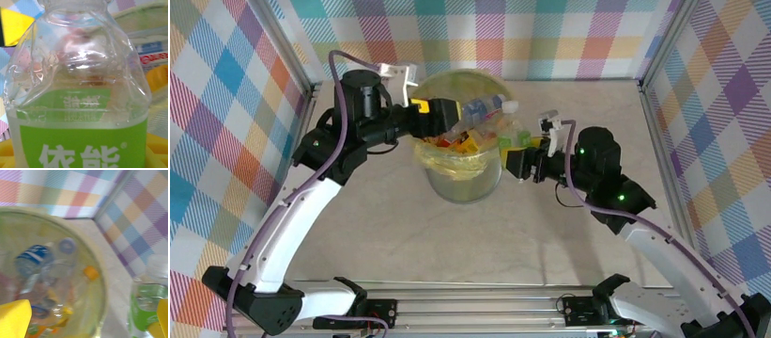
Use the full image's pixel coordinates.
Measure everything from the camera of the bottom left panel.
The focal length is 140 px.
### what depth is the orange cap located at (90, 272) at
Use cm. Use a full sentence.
Measured from the camera, the orange cap located at (90, 272) is 26 centimetres away.

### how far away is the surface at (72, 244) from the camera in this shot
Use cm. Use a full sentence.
From the lens, the surface at (72, 244) is about 30 centimetres away.

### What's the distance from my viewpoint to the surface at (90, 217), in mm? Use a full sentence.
The distance between the lens and the surface at (90, 217) is 926 millimetres.

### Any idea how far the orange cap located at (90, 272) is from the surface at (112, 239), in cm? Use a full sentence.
distance from the orange cap located at (90, 272) to the surface at (112, 239) is roughly 67 centimetres

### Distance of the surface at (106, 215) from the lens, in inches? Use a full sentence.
Seen from the camera, the surface at (106, 215) lies at a depth of 35 inches.

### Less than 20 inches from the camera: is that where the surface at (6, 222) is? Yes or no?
yes

